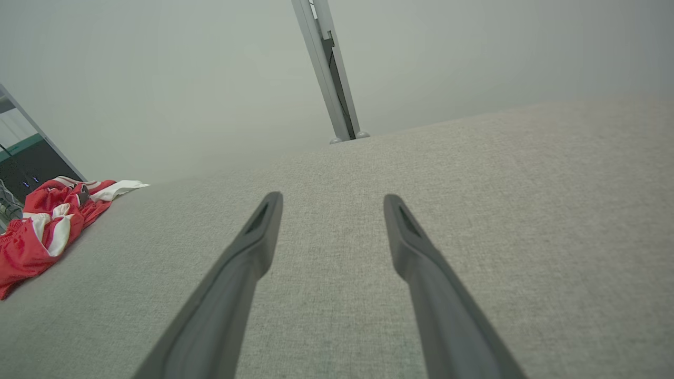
Pixel column 256, row 194 appears at a camera distance of 34 cm.
Pixel column 64, row 122 appears at a camera distance of 82 cm.
Pixel column 570, row 218 appears at a camera distance of 18 cm.
